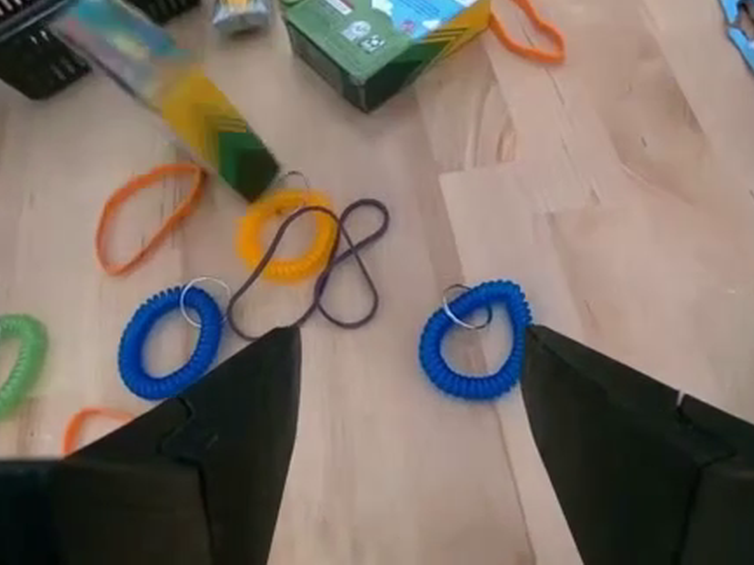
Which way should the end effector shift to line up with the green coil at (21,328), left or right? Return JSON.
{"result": "left"}

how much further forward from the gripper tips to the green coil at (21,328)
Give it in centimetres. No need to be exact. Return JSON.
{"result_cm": 15}

